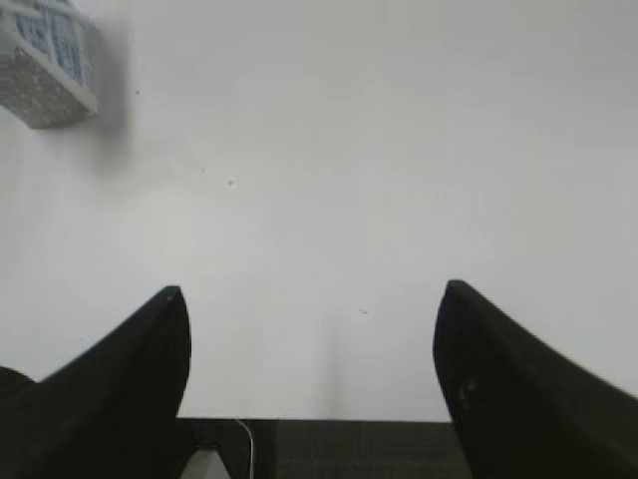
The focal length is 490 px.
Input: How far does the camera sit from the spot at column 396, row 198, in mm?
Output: 278 mm
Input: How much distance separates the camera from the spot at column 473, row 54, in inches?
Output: 11.6 in
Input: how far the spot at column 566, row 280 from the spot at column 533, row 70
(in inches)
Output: 4.9 in
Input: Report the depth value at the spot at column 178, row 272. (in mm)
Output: 273 mm
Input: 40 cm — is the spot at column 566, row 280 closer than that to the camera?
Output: Yes
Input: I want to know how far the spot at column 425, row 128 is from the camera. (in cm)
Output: 28.6 cm
